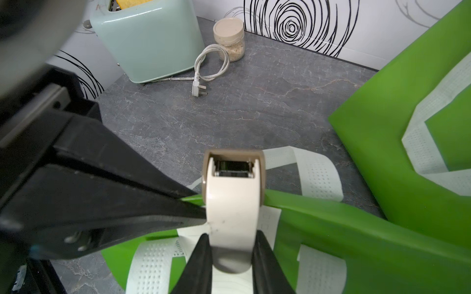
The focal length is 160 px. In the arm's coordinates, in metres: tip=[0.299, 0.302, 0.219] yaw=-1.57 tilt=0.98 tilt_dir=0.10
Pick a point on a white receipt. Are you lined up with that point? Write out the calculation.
White receipt: pixel (269, 220)
Spot straight below the gripper: (231, 240)
Offset right in the image ≈ 0.022 m
Offset up in the image ≈ 0.010 m
Image right, in the arm's axes = (cos(yaw), sin(yaw)) = (cos(-1.57), sin(-1.57)) = (0.001, -1.000)
Image up, in the arm's axes = (-sin(yaw), cos(yaw)) = (1.000, 0.001)
Move = offset right · image right + offset up · image up = 0.022 · (0.001, -1.000) + 0.010 · (1.000, 0.001) = (0.010, -0.022) m
Goal = tip + move = (0.299, 0.302) + (0.010, -0.022) = (0.309, 0.280) m
Length of the move = √(0.010² + (-0.022)²) = 0.024 m
Lined up (within 0.02 m)? 0.024 ≥ 0.02, so no
